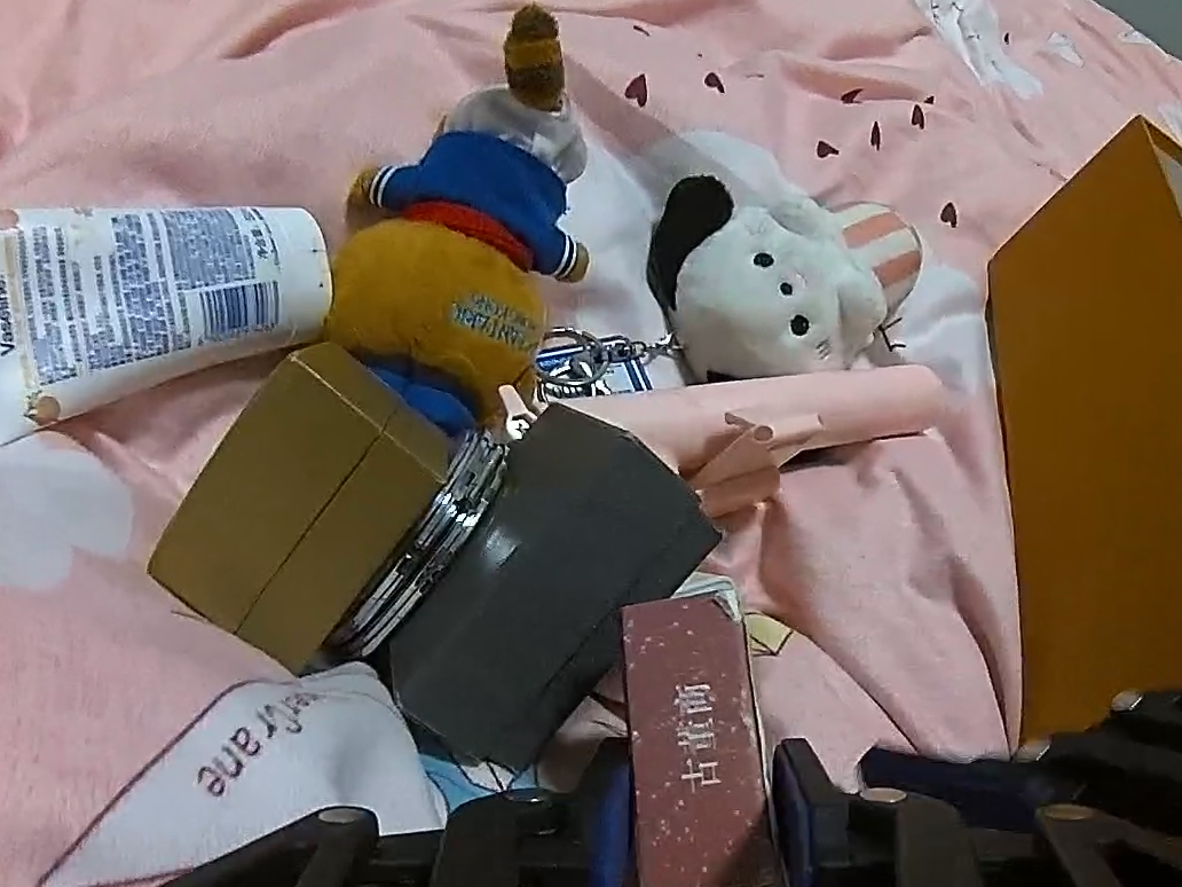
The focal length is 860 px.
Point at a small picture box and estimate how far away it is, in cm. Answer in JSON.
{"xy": [702, 767], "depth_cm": 13.9}
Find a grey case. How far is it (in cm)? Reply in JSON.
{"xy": [553, 572], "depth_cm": 17.1}
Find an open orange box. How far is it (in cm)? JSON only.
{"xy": [1166, 434], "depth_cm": 26.1}
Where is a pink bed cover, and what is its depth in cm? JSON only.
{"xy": [78, 709], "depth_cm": 9.5}
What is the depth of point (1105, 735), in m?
0.184
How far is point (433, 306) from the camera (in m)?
0.226
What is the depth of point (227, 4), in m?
0.250
